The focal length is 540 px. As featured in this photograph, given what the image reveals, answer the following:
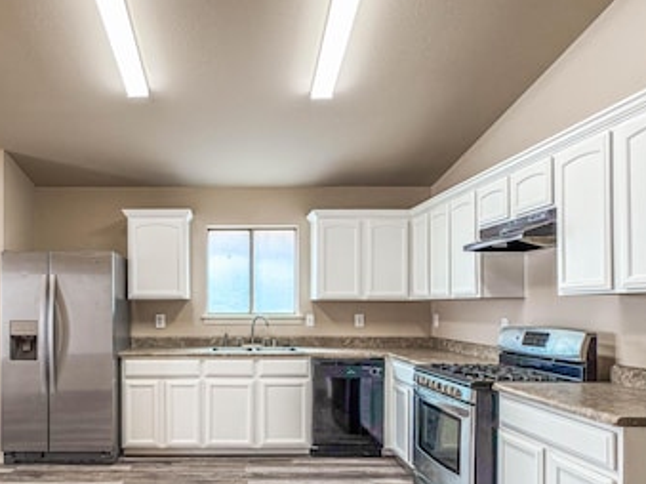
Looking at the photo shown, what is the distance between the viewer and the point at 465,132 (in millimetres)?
4828

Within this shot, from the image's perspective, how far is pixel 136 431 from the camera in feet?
14.2

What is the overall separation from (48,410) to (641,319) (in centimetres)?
407

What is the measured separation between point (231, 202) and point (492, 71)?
2569 millimetres

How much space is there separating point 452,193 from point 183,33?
7.79 ft

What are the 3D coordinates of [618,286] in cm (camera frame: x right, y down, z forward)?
(129, 23, 274)

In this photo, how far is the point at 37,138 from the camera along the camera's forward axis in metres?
4.17

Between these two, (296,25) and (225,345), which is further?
(225,345)

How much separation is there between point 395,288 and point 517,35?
2.32 meters

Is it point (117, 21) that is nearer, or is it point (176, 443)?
point (117, 21)

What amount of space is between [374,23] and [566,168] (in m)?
1.35

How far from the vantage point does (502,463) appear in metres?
2.93

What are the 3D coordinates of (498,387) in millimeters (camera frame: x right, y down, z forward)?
(882, 777, 2974)

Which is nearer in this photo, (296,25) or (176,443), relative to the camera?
(296,25)

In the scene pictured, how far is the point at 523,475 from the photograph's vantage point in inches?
108

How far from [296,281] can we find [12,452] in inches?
121

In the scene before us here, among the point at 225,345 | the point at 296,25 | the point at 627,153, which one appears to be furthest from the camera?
the point at 225,345

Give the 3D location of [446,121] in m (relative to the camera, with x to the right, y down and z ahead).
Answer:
(0.90, -0.91, 4.62)

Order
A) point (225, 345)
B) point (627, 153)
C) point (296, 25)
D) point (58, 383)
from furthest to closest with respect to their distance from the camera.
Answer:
point (225, 345), point (58, 383), point (296, 25), point (627, 153)

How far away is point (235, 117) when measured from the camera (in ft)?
13.8

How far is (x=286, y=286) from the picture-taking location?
5479 millimetres

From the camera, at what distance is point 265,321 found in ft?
17.6

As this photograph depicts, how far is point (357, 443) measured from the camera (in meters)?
4.67
